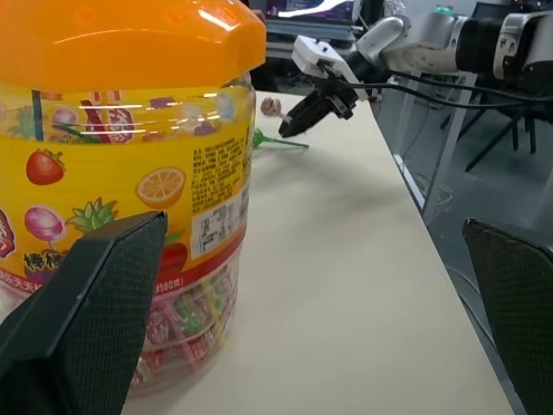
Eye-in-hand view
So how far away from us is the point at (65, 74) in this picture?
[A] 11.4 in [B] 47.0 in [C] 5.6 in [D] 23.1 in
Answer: [C] 5.6 in
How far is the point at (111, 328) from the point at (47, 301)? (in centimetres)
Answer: 1.1 cm.
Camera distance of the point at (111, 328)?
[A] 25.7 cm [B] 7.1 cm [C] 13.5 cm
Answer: [B] 7.1 cm
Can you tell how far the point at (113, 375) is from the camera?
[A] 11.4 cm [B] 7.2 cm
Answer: [B] 7.2 cm
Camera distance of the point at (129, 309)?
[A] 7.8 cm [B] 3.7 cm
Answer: [A] 7.8 cm
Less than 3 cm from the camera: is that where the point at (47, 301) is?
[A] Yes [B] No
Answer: [B] No
